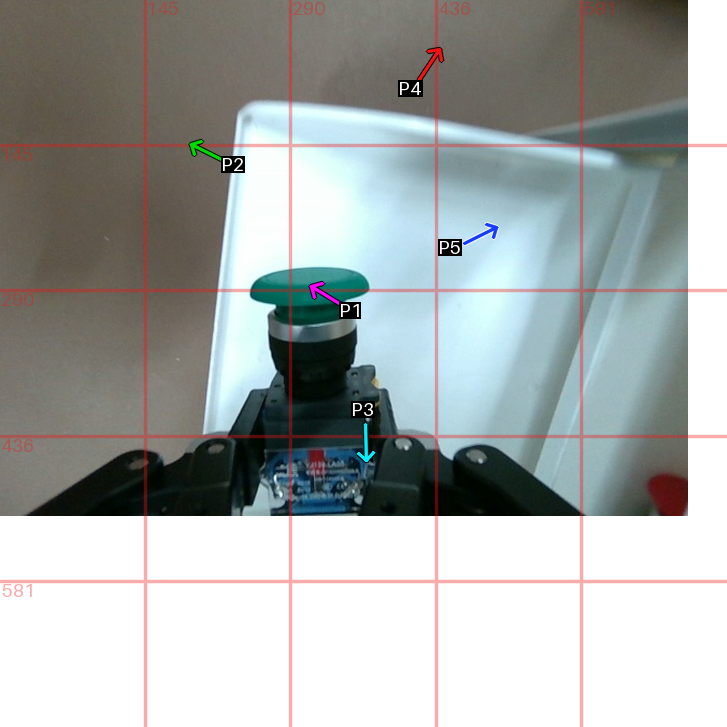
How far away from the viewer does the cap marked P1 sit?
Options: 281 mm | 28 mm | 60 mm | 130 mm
130 mm
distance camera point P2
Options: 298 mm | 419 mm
298 mm
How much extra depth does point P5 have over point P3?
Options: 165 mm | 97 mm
97 mm
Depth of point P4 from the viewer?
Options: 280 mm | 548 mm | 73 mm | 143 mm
280 mm
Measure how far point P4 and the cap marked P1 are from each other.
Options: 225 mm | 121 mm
225 mm
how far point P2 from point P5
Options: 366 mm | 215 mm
215 mm
